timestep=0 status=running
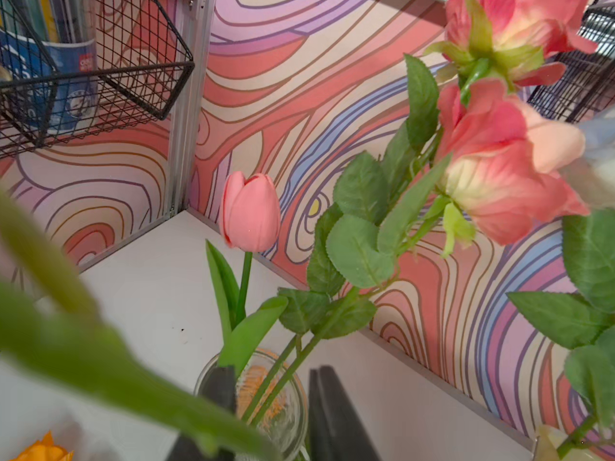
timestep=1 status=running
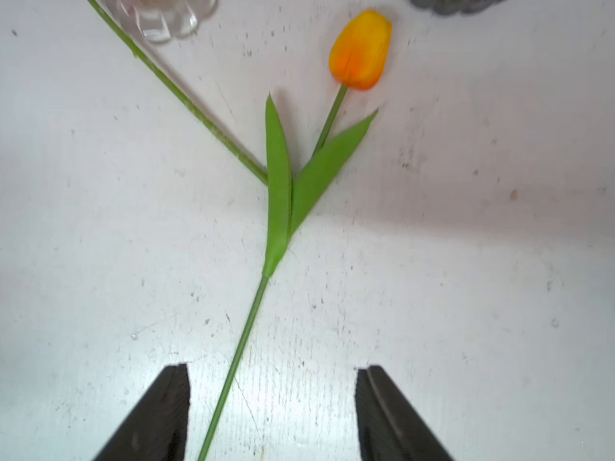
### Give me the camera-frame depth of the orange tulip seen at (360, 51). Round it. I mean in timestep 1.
0.20m.

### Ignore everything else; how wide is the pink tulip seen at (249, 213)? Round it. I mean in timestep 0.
0.04m.

